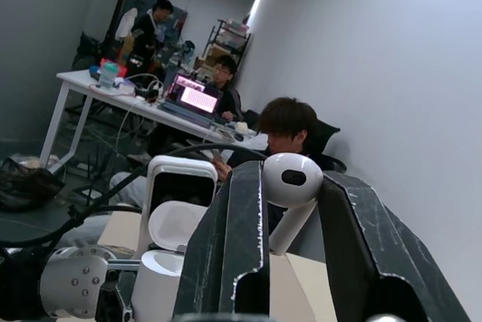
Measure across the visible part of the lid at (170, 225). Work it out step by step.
Actual size: about 3.1 cm
Edge pixels: (160, 247), (183, 202)
Apparent size = sqrt((183 - 160)^2 + (247 - 202)^2) = 51 px
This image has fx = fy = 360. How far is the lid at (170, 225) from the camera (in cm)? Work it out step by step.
Depth = focal length * actual size / apparent size = 360 * 3.1 / 51 = 21.9 cm
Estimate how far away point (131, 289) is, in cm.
25.4
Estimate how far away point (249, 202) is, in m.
0.07
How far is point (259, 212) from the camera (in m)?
0.07
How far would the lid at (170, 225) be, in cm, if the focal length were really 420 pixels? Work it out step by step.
Depth = focal length * actual size / apparent size = 420 * 3.1 / 51 = 25.5 cm
